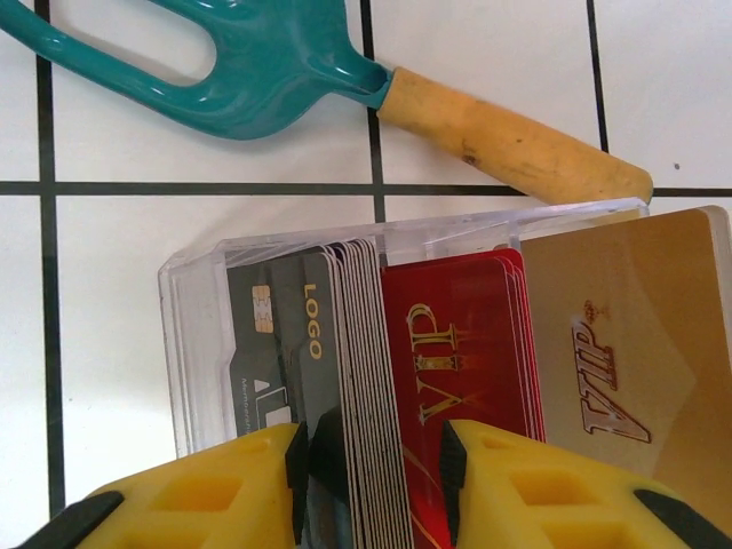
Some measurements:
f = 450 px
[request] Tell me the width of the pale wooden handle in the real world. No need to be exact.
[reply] Approximately 22mm.
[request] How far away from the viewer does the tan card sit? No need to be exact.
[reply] Approximately 95mm.
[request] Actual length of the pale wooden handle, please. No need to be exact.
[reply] Approximately 88mm.
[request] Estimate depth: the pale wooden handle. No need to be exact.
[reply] Approximately 149mm.
